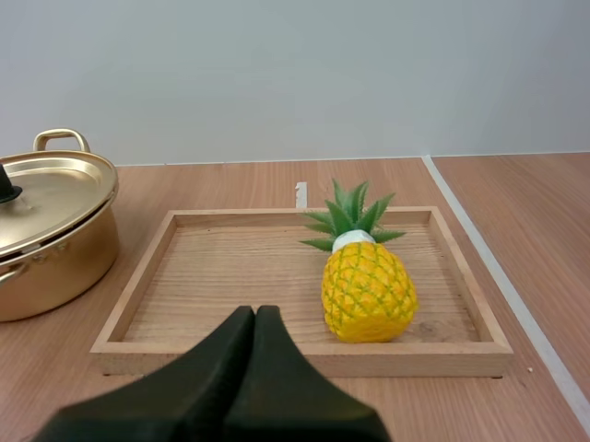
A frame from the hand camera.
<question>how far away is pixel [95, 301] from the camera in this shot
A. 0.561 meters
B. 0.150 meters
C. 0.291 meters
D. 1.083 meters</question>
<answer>C</answer>
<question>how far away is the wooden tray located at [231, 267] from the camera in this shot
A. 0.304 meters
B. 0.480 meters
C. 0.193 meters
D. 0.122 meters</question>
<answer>A</answer>
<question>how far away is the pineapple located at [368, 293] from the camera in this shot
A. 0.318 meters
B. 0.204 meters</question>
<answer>B</answer>
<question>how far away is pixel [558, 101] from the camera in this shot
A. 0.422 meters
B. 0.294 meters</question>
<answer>A</answer>
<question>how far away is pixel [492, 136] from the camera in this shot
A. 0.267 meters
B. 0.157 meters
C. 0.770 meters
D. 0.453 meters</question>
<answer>D</answer>
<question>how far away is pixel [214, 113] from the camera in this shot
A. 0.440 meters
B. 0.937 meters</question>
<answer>A</answer>
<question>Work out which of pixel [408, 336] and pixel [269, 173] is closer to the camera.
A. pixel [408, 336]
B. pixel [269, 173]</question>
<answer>A</answer>
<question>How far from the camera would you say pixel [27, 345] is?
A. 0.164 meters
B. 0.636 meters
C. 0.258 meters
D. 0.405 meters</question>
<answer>C</answer>
